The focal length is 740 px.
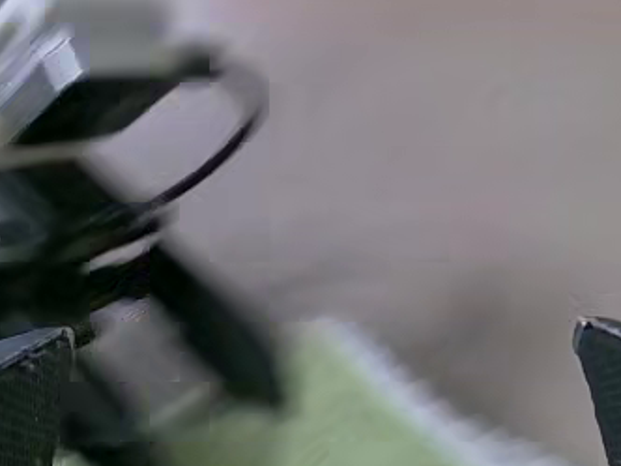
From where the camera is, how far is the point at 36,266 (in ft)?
0.704

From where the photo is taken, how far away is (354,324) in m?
0.297

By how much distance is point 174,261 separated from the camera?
0.237 m

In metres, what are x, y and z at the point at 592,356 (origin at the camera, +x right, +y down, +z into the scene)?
(0.038, 0.017, 0.102)

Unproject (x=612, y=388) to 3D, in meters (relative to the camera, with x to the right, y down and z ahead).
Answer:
(0.039, 0.020, 0.096)

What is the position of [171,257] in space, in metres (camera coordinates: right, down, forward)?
(-0.045, 0.008, 0.239)

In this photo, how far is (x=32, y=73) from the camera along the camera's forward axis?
193 mm

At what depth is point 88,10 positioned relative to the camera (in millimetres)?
193

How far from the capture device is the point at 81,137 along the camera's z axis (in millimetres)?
226

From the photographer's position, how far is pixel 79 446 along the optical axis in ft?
0.693

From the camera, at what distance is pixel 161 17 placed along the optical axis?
21.5 cm

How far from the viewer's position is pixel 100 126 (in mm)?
225
